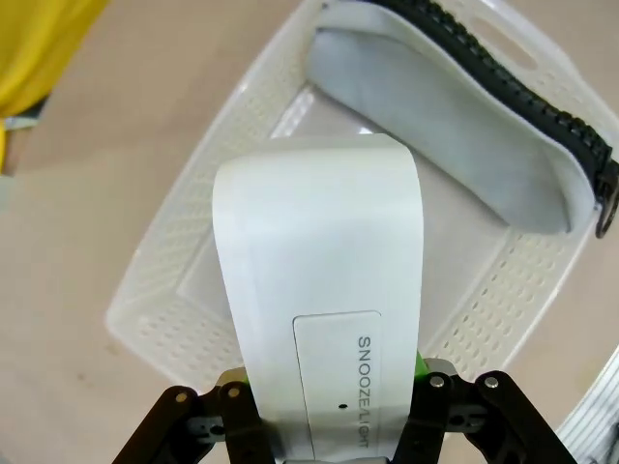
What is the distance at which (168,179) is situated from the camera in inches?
9.63

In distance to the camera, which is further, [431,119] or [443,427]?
[431,119]

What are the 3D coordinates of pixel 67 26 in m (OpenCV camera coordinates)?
(-0.244, -0.218, 0.226)

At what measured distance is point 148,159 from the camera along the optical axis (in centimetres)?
24.3

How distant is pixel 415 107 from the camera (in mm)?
185

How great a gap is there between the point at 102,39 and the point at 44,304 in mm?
251

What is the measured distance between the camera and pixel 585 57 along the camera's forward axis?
0.22 meters

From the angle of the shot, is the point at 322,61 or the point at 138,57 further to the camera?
the point at 138,57

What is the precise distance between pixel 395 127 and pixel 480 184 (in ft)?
0.22

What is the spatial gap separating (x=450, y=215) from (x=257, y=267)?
0.673 ft

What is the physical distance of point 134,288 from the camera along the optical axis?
181mm

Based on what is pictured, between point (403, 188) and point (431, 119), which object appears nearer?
point (403, 188)

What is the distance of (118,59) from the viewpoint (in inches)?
9.14

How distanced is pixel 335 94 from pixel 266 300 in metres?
0.18

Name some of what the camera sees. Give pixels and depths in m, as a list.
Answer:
- flat white box (319, 280): 0.077 m
- edge-standing pouch (435, 146): 0.206 m

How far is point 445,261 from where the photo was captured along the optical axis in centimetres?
24.8

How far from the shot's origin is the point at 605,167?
131 millimetres

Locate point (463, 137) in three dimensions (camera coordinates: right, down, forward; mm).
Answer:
(85, -65, 183)
